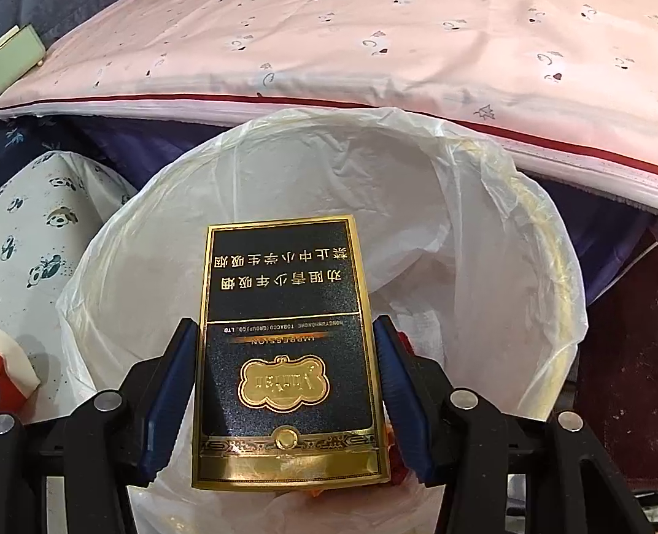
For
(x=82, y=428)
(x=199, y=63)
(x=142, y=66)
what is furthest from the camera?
(x=142, y=66)

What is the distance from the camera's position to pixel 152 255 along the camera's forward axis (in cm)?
23.0

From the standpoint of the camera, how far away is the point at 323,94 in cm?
22.5

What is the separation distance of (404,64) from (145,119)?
0.251m

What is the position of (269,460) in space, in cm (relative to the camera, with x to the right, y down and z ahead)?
(-1.5, 5.5, 9.7)

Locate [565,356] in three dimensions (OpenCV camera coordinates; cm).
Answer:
(9.0, 3.5, 12.1)

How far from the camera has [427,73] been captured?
20.1 centimetres

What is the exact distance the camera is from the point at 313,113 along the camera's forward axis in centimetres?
22.6

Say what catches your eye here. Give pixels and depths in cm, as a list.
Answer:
- white-bagged trash bin (486, 213): 18.8 cm

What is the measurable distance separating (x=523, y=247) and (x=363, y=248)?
0.162 metres

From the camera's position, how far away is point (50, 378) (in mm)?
174

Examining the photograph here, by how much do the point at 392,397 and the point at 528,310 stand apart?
101 millimetres

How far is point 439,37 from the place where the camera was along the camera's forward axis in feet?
0.753

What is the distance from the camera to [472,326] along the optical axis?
0.756ft

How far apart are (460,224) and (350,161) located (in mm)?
86

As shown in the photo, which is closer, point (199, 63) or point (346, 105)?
point (346, 105)

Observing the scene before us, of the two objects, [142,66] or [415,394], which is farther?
[142,66]

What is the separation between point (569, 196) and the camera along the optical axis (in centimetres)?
19.4
